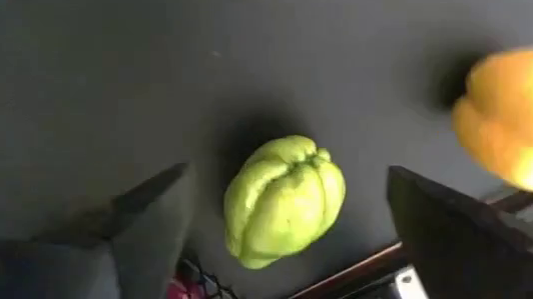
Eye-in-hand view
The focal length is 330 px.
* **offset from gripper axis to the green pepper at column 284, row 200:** Left 0.1 inches; down 1.1 inches
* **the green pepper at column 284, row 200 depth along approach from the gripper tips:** 1.0 inches
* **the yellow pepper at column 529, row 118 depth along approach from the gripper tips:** 2.4 inches
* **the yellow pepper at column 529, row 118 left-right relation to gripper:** Right
